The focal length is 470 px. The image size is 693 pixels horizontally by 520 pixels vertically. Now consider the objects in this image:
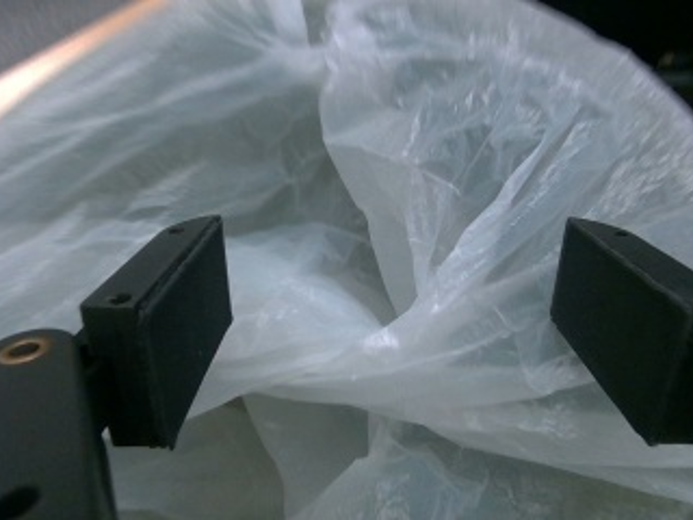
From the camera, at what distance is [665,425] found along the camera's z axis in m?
0.076

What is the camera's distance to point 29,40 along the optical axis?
1.309 metres

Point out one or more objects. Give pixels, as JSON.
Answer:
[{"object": "bag", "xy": [449, 163]}]

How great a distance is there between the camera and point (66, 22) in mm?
1353

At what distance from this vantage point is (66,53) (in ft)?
1.379
